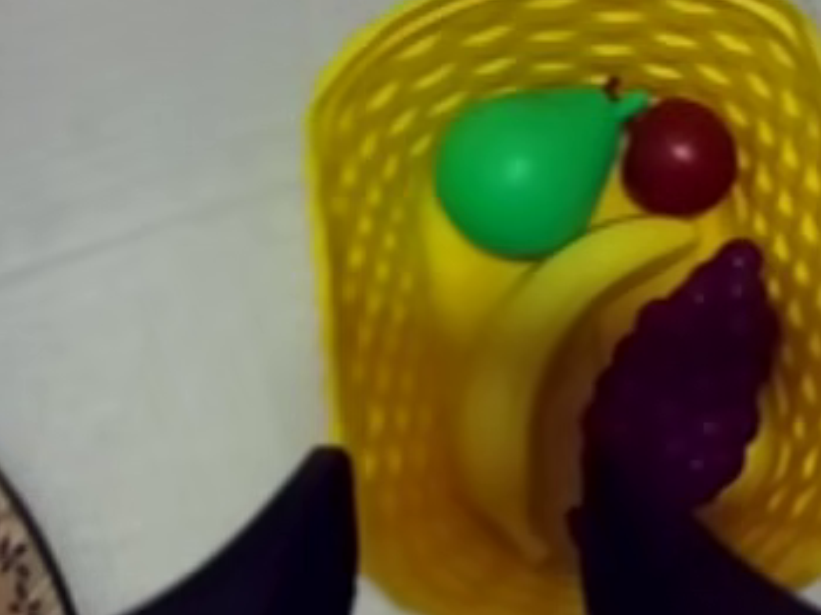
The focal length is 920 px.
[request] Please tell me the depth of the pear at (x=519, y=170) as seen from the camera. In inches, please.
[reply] The camera is 13.1 in from the pear at (x=519, y=170).
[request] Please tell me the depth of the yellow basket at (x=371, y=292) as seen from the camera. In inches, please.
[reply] The camera is 12.2 in from the yellow basket at (x=371, y=292).
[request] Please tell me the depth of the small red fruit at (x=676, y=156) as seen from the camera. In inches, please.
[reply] The camera is 13.6 in from the small red fruit at (x=676, y=156).
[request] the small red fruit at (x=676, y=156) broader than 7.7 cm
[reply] No.
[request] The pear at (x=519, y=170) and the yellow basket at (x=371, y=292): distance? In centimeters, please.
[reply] Just about 7.0 cm.
